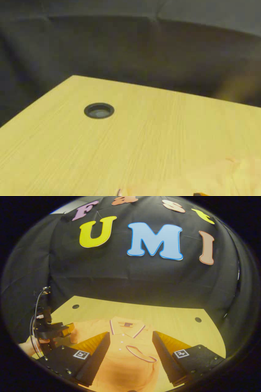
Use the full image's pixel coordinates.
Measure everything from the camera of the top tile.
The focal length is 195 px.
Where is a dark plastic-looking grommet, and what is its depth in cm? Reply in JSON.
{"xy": [98, 109], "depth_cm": 38.4}
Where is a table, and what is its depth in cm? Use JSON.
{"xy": [48, 161], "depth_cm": 24.3}
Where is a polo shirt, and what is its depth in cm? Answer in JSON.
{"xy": [245, 190], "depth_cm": 22.5}
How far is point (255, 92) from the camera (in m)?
0.465
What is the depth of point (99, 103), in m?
0.407
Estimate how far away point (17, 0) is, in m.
0.470
